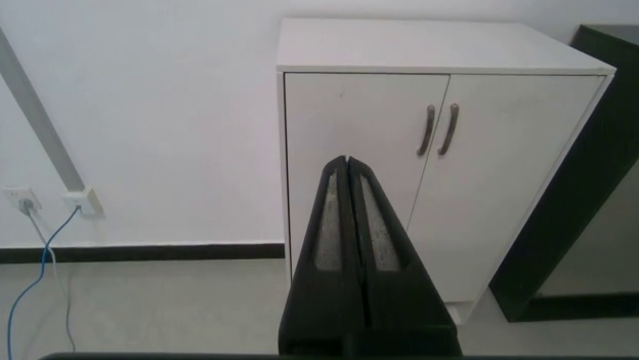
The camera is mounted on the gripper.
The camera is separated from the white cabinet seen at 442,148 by 51.9cm.
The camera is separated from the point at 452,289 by 79.6cm.
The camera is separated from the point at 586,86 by 47.6cm.
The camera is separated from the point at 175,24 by 62.5cm.
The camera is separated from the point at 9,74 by 64.5cm.
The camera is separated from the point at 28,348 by 84.2cm.
